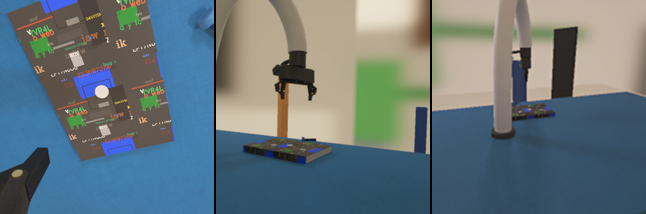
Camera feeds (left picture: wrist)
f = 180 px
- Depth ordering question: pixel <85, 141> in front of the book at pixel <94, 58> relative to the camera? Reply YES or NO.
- NO
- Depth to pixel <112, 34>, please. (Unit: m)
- 0.21 meters
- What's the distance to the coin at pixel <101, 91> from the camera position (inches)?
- 10 inches
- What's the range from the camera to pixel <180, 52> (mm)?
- 235 millimeters
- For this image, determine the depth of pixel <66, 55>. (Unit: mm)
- 229 millimeters
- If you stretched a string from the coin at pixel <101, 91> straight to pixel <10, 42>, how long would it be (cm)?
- 14 centimeters
